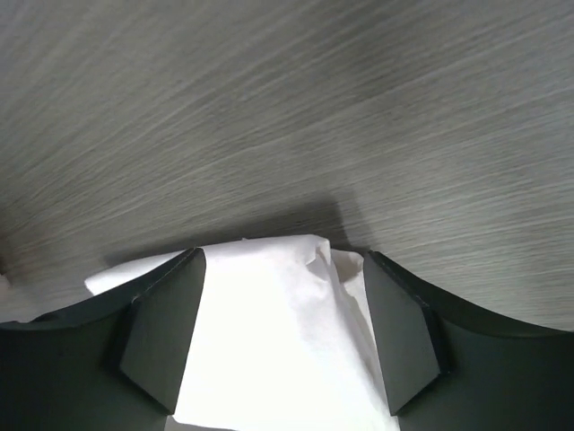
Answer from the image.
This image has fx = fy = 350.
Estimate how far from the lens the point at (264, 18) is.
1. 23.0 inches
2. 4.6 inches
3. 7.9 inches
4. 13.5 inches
3.
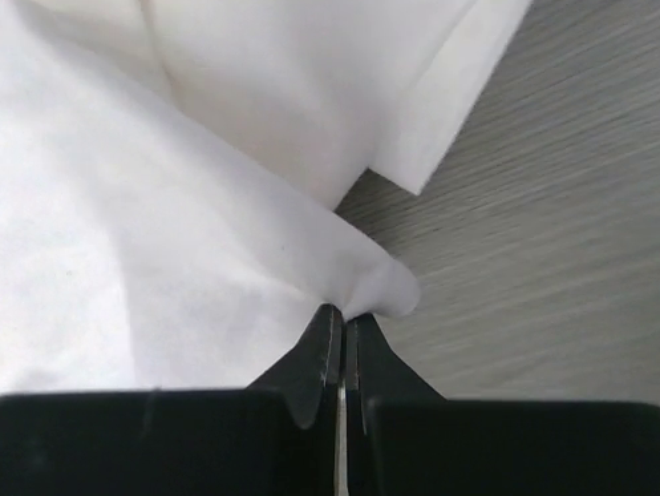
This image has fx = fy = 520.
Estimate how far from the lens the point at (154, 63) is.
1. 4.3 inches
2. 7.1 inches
2.
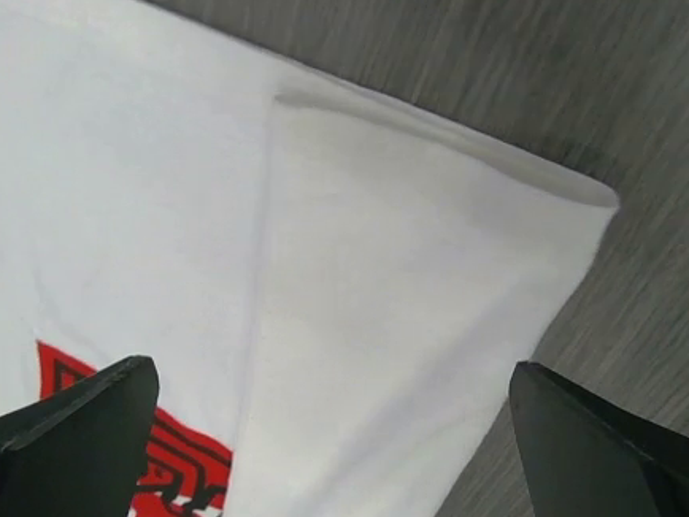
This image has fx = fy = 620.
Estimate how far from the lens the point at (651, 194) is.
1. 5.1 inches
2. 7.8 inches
2.
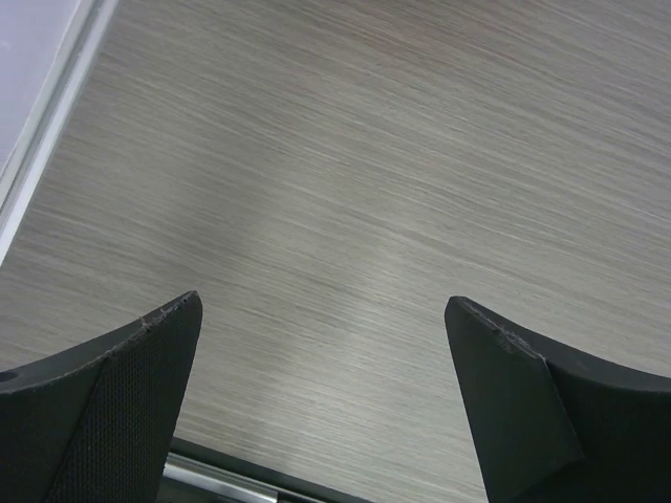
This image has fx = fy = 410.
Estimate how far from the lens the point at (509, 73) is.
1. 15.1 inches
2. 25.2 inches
1.
